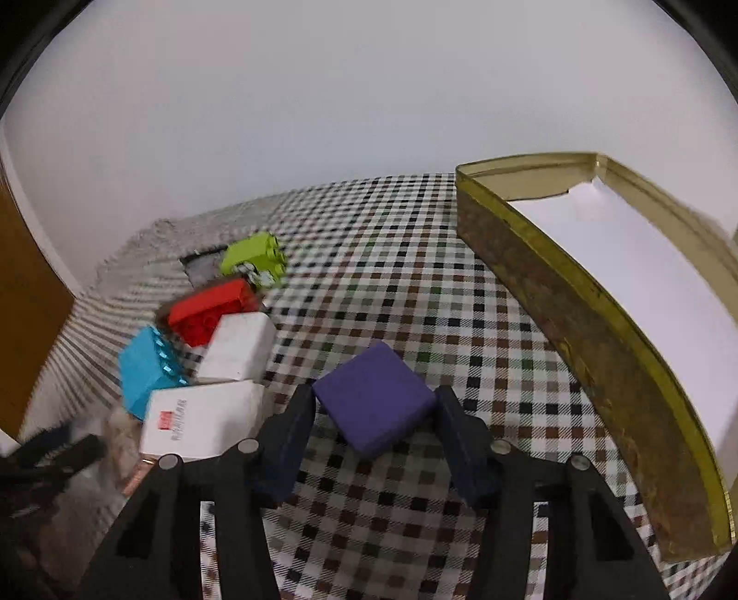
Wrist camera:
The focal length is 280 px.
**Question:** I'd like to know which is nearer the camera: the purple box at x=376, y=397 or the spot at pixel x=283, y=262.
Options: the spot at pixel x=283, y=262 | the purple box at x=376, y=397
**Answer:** the purple box at x=376, y=397

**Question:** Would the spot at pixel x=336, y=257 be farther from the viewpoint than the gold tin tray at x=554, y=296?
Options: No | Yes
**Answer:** Yes

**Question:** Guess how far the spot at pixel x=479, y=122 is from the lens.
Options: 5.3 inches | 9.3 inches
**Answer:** 9.3 inches

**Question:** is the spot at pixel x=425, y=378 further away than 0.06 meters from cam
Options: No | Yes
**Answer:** Yes

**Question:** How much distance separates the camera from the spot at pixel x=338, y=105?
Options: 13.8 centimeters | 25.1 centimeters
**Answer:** 25.1 centimeters

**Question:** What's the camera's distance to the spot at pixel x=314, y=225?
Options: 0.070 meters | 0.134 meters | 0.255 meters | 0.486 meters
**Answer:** 0.255 meters

